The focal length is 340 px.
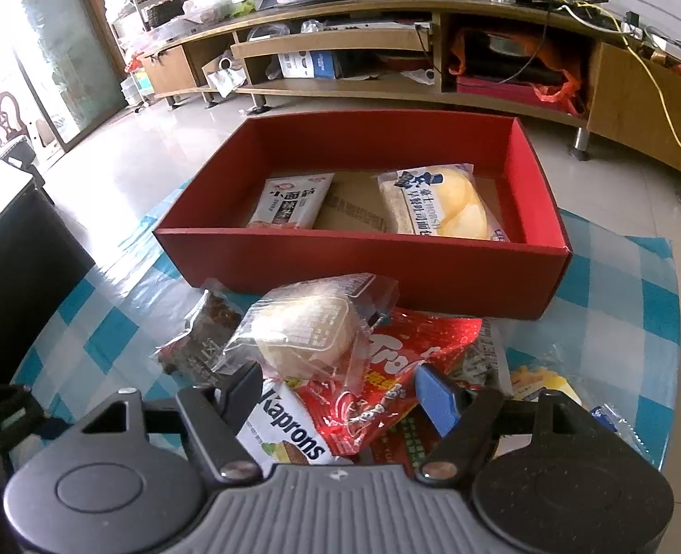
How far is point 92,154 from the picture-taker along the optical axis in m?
1.585

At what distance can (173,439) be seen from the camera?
0.638ft

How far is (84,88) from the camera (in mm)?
1820

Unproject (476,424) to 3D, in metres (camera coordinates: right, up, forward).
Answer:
(0.032, -0.034, 0.071)

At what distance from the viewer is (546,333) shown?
20.3 centimetres

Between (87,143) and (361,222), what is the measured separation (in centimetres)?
253.0

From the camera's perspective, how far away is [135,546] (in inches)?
1.20

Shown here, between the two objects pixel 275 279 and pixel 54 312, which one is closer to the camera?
pixel 275 279

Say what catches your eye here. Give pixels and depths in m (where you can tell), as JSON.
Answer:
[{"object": "red box", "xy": [362, 269], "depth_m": 0.209}, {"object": "white wafer pack", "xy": [289, 438], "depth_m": 0.166}, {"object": "white packet", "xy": [289, 199], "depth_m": 0.305}, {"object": "clear-wrapped cake", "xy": [307, 332]}, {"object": "dark bar", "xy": [207, 332], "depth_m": 0.228}, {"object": "red foil bag", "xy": [408, 361]}]

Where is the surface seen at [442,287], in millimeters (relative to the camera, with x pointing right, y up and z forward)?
(63, -6, 205)

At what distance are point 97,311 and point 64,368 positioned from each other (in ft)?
0.240

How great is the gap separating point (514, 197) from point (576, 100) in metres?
0.679

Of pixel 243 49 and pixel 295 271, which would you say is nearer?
pixel 295 271

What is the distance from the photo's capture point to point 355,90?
2.940ft

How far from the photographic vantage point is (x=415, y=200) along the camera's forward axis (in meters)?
0.276

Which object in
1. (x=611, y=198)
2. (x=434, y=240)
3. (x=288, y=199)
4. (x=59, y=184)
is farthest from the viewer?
(x=59, y=184)

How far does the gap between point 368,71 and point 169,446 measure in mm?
1112

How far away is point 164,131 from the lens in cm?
138.7
